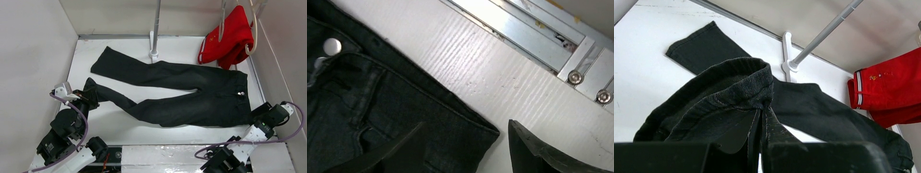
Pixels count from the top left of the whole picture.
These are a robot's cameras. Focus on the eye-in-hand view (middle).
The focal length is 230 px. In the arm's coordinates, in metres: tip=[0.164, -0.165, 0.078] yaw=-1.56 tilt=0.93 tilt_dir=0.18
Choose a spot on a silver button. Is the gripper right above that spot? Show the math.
Silver button: pixel (331, 45)
Where the gripper would land: (484, 119)
Offset right in the picture: about -0.139 m
Offset up in the picture: about 0.070 m
Picture right, in the arm's axes = (cos(yaw), sin(yaw)) = (cos(-1.56), sin(-1.56)) = (0.011, -1.000)
Picture up, in the arm's axes = (-sin(yaw), cos(yaw)) = (1.000, 0.011)
Move = offset right * picture right + offset up * picture up = -0.139 * (0.011, -1.000) + 0.070 * (1.000, 0.011) = (0.068, 0.140) m
Goal = tip + move = (0.164, -0.165) + (0.068, 0.140) = (0.232, -0.025) m
Distance to move = sqrt(0.068^2 + 0.140^2) = 0.156 m
Lined up (within 0.02 m)? 0.156 >= 0.02, so no
